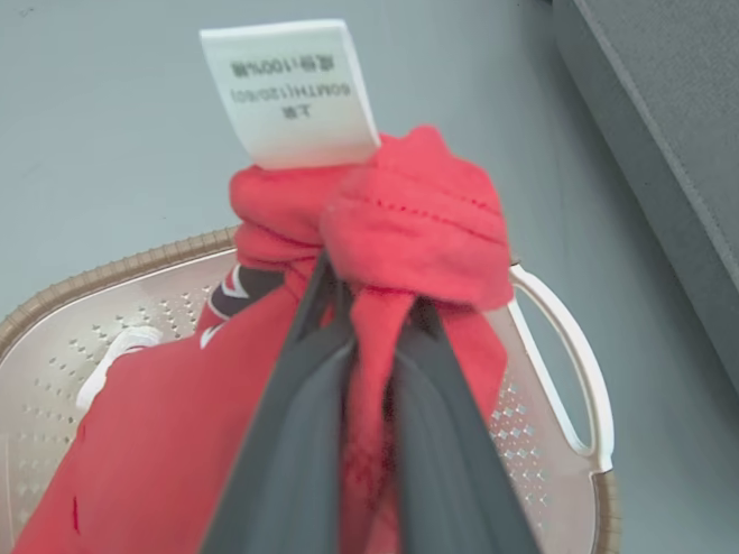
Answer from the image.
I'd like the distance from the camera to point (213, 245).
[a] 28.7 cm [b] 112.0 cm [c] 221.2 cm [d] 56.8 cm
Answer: a
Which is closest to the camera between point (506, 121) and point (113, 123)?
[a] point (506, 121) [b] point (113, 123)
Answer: b
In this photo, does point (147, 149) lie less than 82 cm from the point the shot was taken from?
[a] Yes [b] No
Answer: a
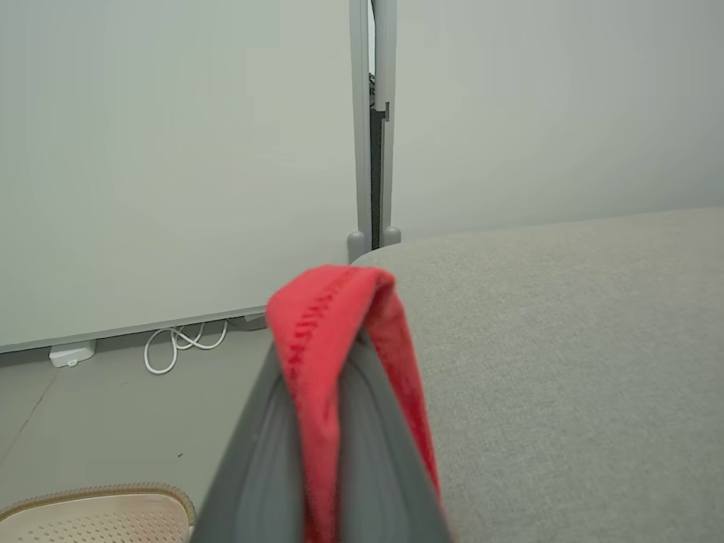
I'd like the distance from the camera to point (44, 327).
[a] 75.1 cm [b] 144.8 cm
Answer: a
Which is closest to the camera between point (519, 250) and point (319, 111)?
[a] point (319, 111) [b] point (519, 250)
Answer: b
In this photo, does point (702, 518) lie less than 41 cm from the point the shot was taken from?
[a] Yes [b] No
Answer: a
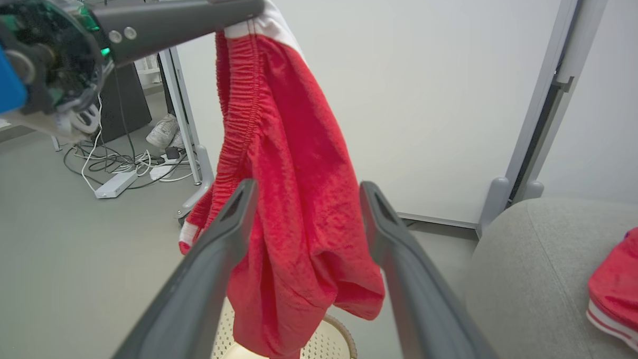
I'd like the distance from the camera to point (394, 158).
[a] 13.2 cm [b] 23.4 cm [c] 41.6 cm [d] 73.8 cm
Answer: d
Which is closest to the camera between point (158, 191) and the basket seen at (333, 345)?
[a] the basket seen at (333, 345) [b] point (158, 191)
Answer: a
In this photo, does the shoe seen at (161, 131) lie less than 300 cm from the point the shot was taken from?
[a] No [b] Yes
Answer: b
